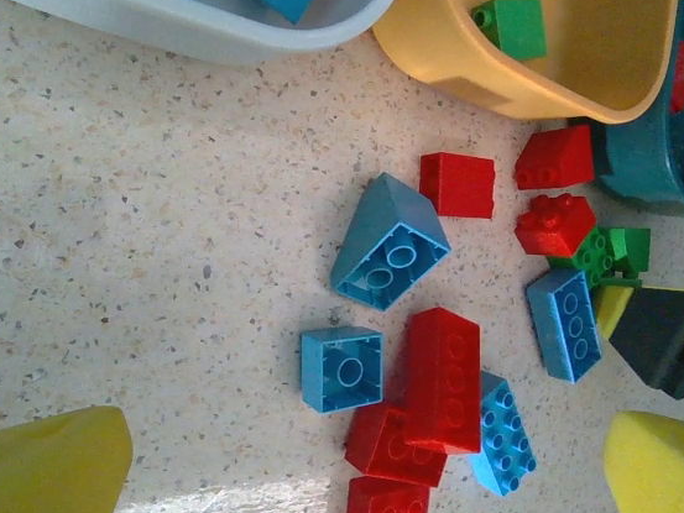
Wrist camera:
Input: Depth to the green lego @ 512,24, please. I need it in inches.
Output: It's 9.8 inches away.
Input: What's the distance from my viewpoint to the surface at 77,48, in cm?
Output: About 17.1 centimeters.
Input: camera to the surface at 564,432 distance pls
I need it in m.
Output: I'd estimate 0.326 meters.
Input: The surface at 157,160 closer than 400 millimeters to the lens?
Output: Yes
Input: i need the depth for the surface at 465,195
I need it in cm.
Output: Close to 24.5 centimeters.
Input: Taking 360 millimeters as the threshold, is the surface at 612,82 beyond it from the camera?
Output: No
